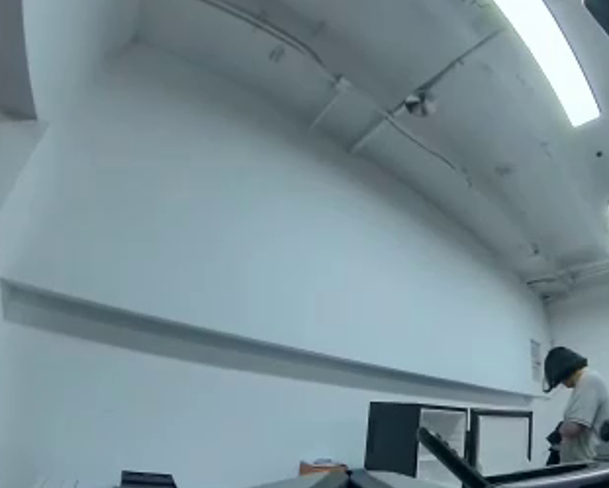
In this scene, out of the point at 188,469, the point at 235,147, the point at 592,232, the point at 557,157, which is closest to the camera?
the point at 188,469

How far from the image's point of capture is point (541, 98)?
73.06 inches

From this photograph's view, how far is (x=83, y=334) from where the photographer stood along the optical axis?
3.801 feet

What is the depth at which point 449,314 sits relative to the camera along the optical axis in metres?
2.291

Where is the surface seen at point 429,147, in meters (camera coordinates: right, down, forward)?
(0.906, -0.753, 2.130)

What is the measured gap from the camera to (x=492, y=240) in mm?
3059

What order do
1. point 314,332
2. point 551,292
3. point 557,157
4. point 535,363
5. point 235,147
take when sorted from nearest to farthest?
1. point 314,332
2. point 235,147
3. point 557,157
4. point 535,363
5. point 551,292

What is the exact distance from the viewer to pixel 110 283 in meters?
1.181

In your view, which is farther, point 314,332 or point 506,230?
point 506,230

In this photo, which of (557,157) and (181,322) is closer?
(181,322)

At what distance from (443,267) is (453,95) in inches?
56.10

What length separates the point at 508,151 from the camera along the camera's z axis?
7.619 feet

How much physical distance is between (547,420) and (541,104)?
4.104m

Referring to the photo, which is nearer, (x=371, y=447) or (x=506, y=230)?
(x=371, y=447)

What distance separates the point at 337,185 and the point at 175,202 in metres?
1.109

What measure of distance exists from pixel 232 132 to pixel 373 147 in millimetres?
1132

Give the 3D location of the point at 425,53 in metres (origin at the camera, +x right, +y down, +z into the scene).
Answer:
(0.740, -1.295, 1.795)

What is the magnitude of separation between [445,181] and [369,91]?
3.532 ft

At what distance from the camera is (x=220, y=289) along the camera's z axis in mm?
1417

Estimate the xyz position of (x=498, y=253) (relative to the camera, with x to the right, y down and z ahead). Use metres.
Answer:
(2.381, 0.016, 3.240)

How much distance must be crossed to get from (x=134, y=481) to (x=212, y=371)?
0.640 meters

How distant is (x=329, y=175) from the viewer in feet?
7.000

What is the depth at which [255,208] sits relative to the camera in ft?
5.594
